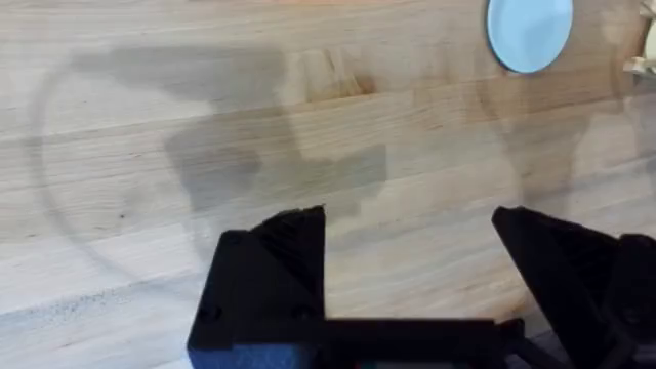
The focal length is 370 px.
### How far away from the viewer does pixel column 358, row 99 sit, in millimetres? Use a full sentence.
The z-distance from the camera to pixel column 358, row 99 is 369 mm.

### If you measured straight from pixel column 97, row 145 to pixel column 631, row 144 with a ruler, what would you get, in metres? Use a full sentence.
Going straight from pixel column 97, row 145 to pixel column 631, row 144 covers 0.636 m.

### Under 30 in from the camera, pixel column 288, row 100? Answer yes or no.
yes

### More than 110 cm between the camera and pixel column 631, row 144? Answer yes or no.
no

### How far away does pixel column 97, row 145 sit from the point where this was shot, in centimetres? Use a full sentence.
In this image, the depth of pixel column 97, row 145 is roughly 30.5 cm.

